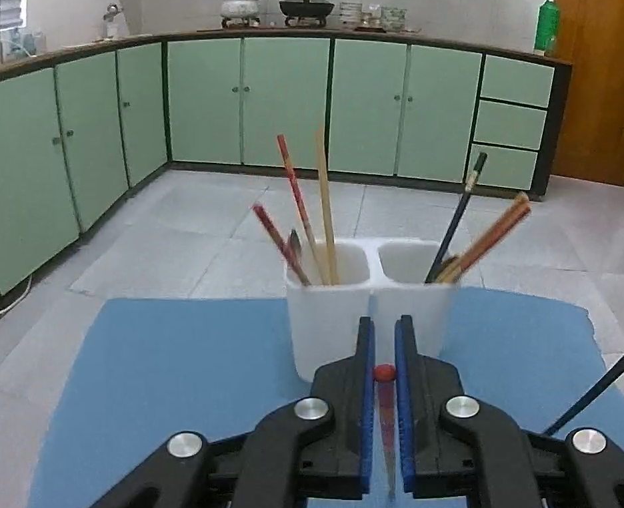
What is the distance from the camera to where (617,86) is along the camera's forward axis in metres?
1.910

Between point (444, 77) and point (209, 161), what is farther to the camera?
point (209, 161)

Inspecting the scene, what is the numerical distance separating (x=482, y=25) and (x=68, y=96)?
218.2 cm

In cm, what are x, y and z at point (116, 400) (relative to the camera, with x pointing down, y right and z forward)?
(14.4, -19.7, 35.2)

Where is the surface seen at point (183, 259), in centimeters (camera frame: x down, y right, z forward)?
(2.5, -48.7, 148.7)

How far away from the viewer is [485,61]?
5.359 feet

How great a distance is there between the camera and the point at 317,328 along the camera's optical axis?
341 mm

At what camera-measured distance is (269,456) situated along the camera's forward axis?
0.230ft

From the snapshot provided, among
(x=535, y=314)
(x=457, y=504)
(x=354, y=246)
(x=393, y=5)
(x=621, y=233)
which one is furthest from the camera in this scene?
(x=393, y=5)

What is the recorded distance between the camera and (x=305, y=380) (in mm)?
386

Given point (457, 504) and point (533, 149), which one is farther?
point (533, 149)

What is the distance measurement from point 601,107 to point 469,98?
113.6 cm

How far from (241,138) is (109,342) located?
6.058 ft

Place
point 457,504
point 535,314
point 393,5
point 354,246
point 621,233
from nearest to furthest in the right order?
point 457,504
point 354,246
point 535,314
point 621,233
point 393,5

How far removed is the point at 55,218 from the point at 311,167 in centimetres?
130.2

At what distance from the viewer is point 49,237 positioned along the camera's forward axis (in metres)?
1.339

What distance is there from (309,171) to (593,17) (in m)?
1.995

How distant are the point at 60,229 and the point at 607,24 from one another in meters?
3.096

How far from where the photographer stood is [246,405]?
1.184 feet

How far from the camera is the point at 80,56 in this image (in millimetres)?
1307

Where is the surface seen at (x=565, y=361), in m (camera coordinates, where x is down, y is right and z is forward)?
(0.128, 0.279, 0.386)

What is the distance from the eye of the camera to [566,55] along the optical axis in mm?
1914
